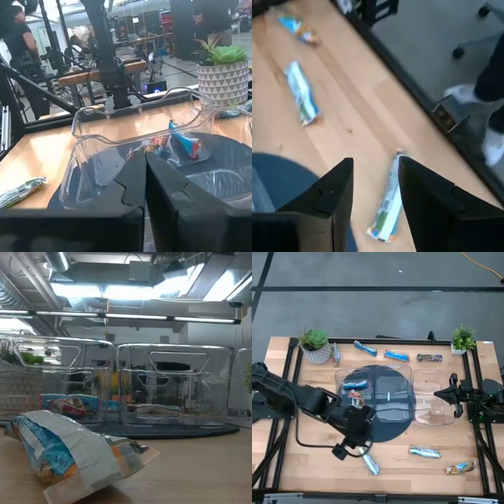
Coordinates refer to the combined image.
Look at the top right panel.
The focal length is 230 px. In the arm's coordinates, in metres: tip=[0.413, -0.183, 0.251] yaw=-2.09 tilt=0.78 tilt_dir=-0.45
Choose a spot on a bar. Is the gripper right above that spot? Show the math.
Bar: at (386, 203)
Where the gripper would land: (377, 211)
Gap right in the image ≈ 0.014 m
Gap up in the image ≈ 0.010 m
Image right, in the arm's axes = (cos(yaw), sin(yaw)) = (cos(-2.09), sin(-2.09)) = (-0.496, -0.868)
Image up, in the arm's axes = (-sin(yaw), cos(yaw)) = (0.868, -0.496)
Move = gap right × image right + gap up × image up = 0.014 × (-0.496, -0.868) + 0.010 × (0.868, -0.496) = (0.002, -0.017) m
Goal = tip + move = (0.413, -0.183) + (0.002, -0.017) = (0.415, -0.200) m
Length of the move = √(0.002² + (-0.017)²) = 0.017 m
Lined up (within 0.02 m)? 0.017 < 0.02, so yes
